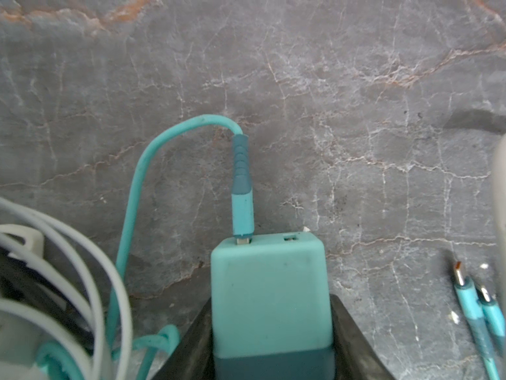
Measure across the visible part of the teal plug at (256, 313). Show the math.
True size ≈ 4.0 cm
Opposite edges: (212, 317), (330, 308)
Apparent size = √((330 − 212)² + (317 − 308)²) = 118 px
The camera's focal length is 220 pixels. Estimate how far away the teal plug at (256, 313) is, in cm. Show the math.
Depth = focal length × true size / apparent size = 220 × 4.0 / 118 = 7.5 cm
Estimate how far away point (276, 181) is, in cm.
10.1
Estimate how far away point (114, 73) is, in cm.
10.0
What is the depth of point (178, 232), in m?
0.098
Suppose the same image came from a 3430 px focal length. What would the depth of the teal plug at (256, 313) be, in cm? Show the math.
Depth = focal length × true size / apparent size = 3430 × 4.0 / 118 = 116.3 cm
